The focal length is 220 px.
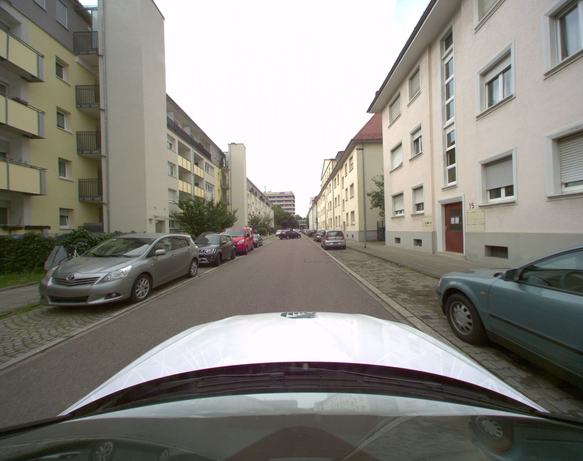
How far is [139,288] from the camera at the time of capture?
17.2ft

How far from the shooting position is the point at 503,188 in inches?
297

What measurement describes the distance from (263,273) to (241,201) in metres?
31.1

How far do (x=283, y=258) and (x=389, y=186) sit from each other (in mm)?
9198

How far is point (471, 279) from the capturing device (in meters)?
2.72

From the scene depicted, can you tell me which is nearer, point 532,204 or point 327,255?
point 532,204

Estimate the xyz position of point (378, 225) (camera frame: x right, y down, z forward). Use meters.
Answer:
(8.42, -0.37, 22.20)

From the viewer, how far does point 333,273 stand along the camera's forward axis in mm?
7621

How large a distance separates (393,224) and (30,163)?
20178 mm

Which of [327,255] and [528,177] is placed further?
[327,255]

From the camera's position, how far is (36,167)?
1054 cm

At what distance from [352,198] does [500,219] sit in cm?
1801

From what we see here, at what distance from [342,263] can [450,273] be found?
6436 mm

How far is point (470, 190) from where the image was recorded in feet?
26.5

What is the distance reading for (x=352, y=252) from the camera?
14.2 metres

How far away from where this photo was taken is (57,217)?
1186 centimetres

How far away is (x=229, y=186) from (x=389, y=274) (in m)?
34.4

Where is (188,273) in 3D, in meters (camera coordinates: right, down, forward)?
(-3.83, 1.55, 7.80)

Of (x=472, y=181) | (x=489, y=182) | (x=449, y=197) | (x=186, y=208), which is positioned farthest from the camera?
(x=186, y=208)

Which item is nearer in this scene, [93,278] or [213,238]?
[93,278]

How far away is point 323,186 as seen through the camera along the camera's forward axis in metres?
49.7

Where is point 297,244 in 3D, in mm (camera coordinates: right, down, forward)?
(200, 1579, 23532)

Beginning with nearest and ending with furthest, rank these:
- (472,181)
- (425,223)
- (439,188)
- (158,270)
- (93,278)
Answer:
1. (93,278)
2. (158,270)
3. (472,181)
4. (439,188)
5. (425,223)
